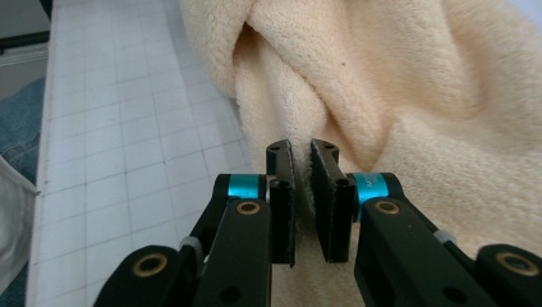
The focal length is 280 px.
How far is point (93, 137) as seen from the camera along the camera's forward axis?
18.4 centimetres

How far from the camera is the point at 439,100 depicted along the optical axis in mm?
164

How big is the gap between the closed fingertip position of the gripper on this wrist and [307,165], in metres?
0.012

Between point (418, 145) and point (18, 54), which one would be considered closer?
point (418, 145)

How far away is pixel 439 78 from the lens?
16.0cm

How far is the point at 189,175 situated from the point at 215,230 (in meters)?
0.103

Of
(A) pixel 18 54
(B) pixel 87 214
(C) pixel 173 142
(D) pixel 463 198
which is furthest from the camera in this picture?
(A) pixel 18 54

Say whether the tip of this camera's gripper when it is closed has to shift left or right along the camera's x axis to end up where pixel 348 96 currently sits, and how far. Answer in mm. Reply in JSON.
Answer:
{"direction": "right", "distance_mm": 33}

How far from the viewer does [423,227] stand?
0.062 meters

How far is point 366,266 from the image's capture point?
0.071 m

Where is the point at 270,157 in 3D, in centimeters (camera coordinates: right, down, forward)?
(0.0, 0.2, 9.9)

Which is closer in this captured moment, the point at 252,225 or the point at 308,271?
the point at 252,225

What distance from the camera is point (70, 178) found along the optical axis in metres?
0.168

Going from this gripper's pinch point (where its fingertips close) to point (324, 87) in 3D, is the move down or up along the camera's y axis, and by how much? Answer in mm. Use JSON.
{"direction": "up", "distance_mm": 41}

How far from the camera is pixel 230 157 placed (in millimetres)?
177

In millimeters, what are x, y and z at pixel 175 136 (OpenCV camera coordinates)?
(-63, -11, 185)

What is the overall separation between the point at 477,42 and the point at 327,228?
0.154m

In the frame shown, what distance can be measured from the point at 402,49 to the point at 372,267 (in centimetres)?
14.2

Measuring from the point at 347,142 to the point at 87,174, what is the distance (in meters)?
0.159

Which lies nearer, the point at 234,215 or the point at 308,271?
the point at 234,215

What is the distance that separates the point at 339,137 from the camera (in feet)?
0.531

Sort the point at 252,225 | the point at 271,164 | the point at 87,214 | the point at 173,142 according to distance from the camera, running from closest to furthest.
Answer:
the point at 252,225
the point at 271,164
the point at 87,214
the point at 173,142

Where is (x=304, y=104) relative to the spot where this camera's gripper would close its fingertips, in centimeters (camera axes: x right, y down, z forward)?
(0.8, -3.1, 2.7)

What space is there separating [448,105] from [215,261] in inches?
6.58

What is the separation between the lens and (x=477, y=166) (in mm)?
126

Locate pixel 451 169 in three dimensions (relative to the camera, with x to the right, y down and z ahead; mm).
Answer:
(84, 8, 128)

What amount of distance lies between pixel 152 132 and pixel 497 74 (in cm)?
20.6
